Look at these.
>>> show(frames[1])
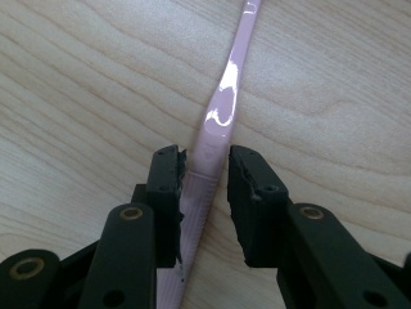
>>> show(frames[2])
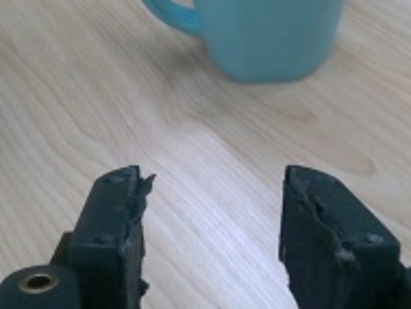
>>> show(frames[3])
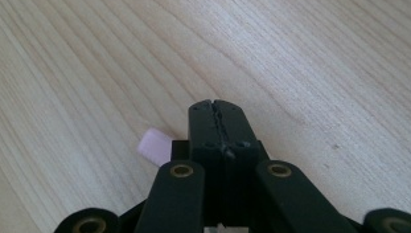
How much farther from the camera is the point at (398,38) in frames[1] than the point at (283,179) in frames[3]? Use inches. 1.7 inches
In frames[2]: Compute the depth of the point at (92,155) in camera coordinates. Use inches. 9.8 inches
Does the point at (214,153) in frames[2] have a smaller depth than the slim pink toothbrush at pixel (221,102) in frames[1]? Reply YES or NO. NO
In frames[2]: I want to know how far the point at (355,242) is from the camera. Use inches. 2.9 inches
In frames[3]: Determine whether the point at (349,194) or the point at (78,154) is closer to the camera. The point at (349,194)
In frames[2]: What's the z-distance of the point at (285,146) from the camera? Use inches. 9.4 inches
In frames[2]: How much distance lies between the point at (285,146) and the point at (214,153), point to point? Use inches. 1.4 inches
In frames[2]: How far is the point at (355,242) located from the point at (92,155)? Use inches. 7.7 inches
